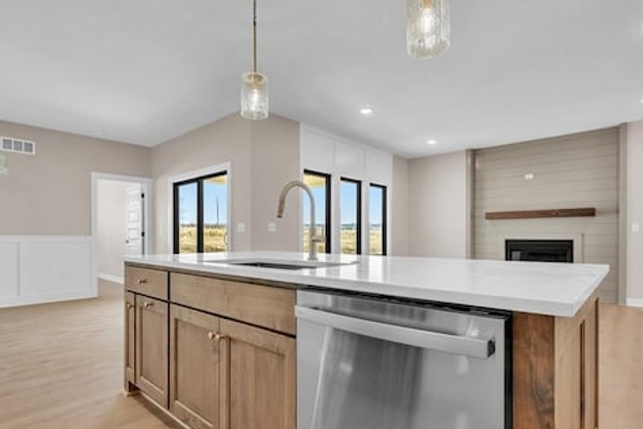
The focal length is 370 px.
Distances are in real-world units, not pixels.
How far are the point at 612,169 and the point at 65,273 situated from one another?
8.18 meters

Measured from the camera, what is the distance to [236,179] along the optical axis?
4.75m

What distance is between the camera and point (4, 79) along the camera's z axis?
147 inches

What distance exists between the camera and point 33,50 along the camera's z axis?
3156 mm

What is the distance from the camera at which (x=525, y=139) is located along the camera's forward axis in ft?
19.7

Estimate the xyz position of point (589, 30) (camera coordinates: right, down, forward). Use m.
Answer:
(2.03, -1.38, 2.89)

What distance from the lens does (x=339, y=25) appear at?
2803mm

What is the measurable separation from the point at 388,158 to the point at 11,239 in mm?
6021

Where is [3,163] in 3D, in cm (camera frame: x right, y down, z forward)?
(-347, -54, 407)

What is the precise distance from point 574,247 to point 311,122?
14.5 ft

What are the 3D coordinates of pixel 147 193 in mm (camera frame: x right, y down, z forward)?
(-2999, -340, 6384)

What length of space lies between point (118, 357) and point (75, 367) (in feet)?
0.98

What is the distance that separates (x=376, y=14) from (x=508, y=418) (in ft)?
8.68

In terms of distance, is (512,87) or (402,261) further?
(512,87)

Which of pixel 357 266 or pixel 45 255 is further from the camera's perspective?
pixel 45 255

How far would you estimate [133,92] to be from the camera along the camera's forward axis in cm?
407

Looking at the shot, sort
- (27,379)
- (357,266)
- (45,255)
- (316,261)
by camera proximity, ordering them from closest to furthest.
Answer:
(357,266) → (316,261) → (27,379) → (45,255)

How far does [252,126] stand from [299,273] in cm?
372

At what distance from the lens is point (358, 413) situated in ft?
3.15

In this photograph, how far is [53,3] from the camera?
99.5 inches

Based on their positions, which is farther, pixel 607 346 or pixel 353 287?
pixel 607 346

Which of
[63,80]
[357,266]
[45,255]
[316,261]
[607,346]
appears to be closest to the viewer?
[357,266]

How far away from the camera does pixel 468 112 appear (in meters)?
4.73
